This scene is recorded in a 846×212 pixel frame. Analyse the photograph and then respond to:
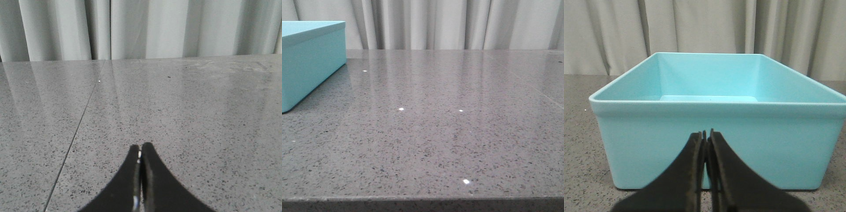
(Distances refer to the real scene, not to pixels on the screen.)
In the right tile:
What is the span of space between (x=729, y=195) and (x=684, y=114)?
0.13 m

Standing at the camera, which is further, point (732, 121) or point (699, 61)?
point (699, 61)

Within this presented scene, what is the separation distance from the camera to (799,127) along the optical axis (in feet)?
0.65

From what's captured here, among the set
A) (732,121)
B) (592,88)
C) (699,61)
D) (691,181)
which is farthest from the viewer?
(592,88)

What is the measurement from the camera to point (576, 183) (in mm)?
234

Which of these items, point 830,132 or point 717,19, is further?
point 717,19

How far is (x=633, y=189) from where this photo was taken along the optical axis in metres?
0.23

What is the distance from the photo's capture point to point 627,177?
0.709ft

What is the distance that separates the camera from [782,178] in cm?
22.2

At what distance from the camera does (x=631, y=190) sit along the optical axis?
227mm

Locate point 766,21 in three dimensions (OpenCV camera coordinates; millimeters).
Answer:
(185, -224, 657)

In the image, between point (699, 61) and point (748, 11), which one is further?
point (748, 11)

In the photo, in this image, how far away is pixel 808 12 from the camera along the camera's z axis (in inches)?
24.51

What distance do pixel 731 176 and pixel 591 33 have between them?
27.43 inches

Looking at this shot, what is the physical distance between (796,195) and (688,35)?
54.3cm

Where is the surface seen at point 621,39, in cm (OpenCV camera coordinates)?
(-24.8, -16.6, 64.3)

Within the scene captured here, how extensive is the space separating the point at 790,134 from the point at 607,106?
164 millimetres

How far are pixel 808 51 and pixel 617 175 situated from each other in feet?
2.10

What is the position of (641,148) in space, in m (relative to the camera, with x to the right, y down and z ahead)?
(-0.059, 0.048, 0.202)

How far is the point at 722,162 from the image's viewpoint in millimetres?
83

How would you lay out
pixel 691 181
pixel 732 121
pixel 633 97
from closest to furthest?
pixel 691 181 → pixel 732 121 → pixel 633 97

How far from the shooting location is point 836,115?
0.635 feet
